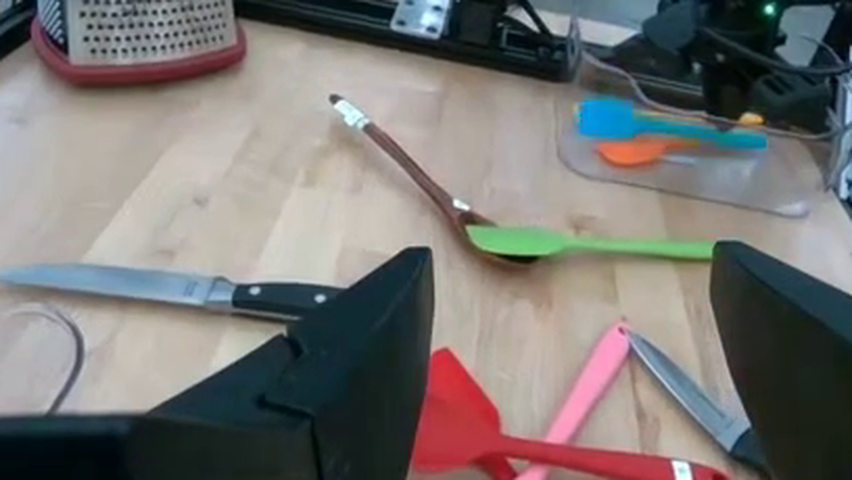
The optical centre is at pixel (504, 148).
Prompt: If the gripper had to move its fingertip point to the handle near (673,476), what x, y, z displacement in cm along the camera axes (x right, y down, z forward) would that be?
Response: (7.5, 14.6, 23.0)

